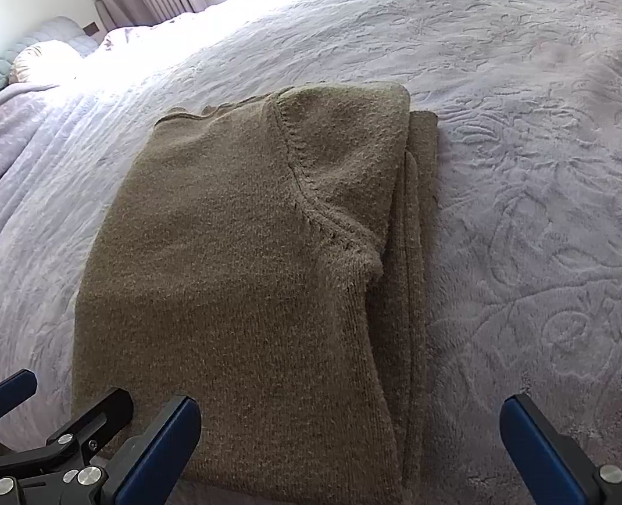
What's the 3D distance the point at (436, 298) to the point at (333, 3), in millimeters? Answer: I'd say 648 mm.
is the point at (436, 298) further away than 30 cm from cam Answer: nope
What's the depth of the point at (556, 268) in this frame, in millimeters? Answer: Somewhere near 139 mm.
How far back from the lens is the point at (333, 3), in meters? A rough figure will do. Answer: That's 0.57 m.
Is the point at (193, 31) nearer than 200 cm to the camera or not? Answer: yep
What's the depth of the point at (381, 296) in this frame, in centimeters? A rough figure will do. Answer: About 15 cm.
